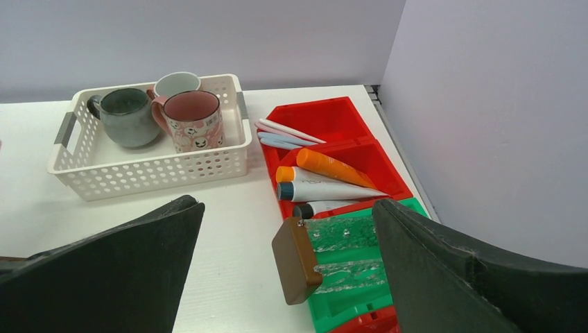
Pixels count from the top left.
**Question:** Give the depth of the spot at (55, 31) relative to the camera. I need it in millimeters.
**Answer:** About 567 millimeters from the camera.

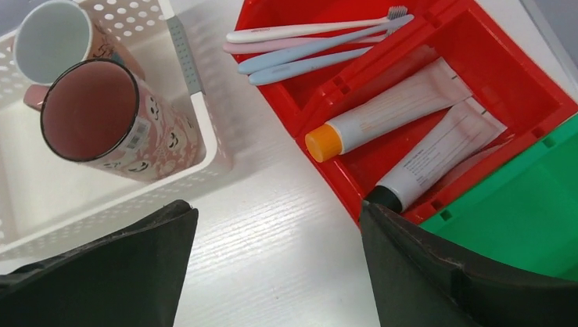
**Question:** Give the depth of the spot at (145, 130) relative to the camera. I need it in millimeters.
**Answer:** About 263 millimeters from the camera.

